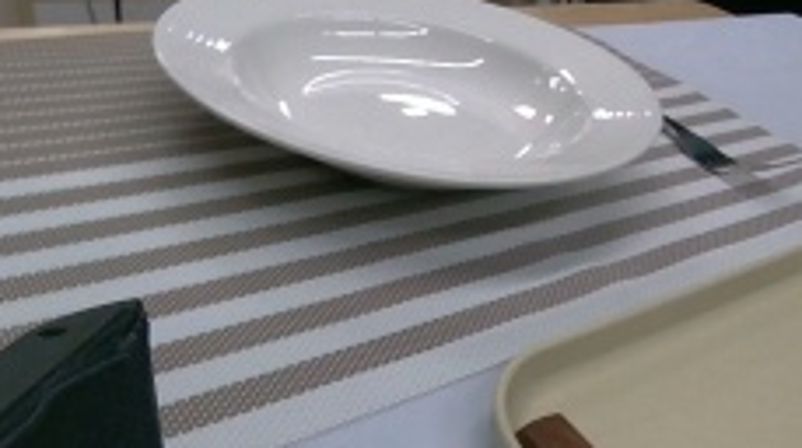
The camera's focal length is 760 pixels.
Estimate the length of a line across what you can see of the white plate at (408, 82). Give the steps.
Real size ≈ 20.0 cm
Opposite edges: (156, 49), (655, 121)
Apparent size = sqrt((655 - 156)^2 + (121 - 49)^2) = 504 px
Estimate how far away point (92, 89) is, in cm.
33.0
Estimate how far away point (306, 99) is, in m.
0.34
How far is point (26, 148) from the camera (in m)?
0.28
